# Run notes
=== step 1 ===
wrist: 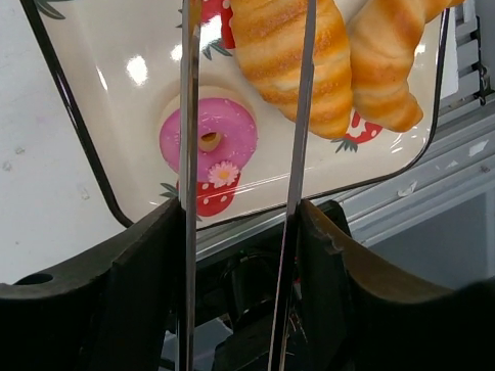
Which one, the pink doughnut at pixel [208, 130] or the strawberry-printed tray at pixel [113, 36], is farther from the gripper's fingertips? the strawberry-printed tray
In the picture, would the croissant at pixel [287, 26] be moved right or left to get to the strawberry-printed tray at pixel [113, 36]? left
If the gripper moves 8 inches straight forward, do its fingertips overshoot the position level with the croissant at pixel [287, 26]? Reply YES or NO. YES
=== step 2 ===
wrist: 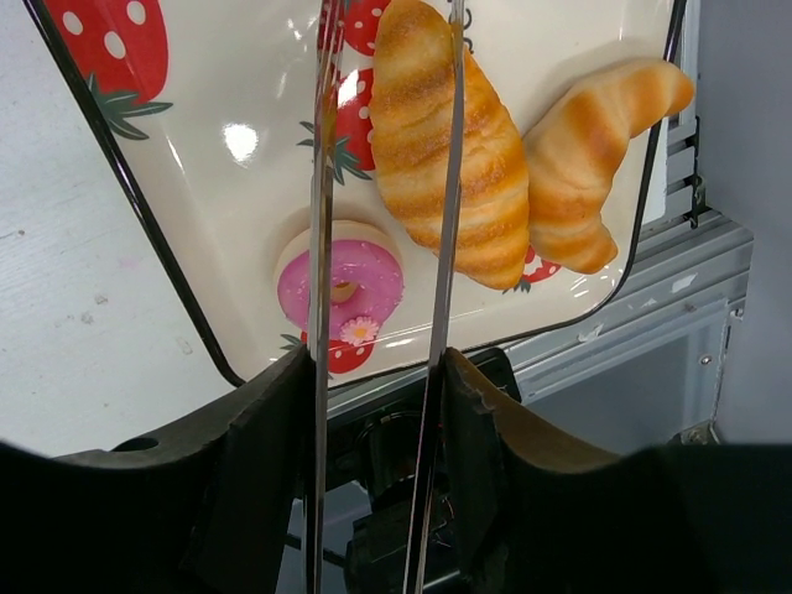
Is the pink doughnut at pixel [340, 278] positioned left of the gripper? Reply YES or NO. YES
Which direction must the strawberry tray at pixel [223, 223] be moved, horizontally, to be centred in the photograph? right
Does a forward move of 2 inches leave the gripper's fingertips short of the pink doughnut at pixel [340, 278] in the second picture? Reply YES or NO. YES
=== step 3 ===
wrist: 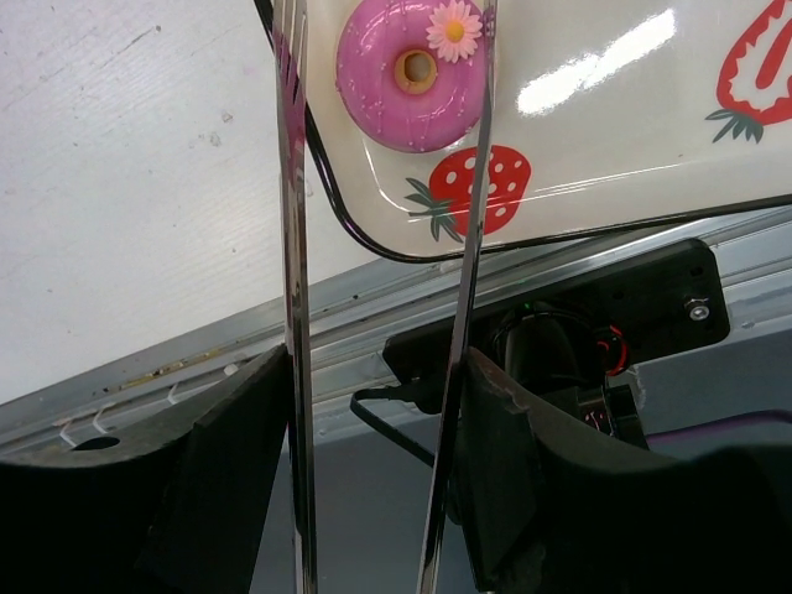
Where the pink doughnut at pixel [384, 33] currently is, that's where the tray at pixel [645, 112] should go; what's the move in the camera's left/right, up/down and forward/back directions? 4.6 inches to the left, 0.7 inches up, 1.2 inches back
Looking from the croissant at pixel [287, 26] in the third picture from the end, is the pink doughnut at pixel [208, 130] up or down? down
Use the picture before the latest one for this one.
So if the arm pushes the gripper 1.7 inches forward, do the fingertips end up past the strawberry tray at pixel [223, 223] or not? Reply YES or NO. NO
